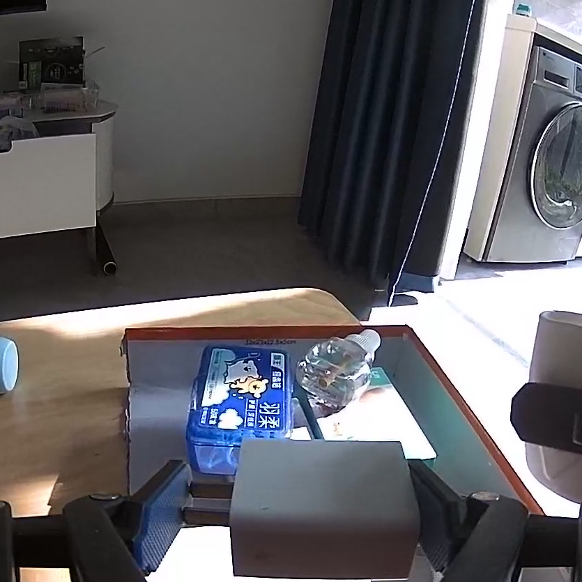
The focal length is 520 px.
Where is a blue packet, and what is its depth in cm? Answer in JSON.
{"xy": [240, 413], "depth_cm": 27.9}
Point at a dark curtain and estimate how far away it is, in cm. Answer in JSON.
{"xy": [397, 86], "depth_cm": 115.2}
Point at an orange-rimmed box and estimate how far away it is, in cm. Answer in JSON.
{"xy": [461, 411], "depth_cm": 33.4}
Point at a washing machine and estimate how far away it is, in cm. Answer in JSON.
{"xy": [571, 162], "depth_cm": 157.7}
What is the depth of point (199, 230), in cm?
158.9
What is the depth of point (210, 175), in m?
1.58
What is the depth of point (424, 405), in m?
0.37
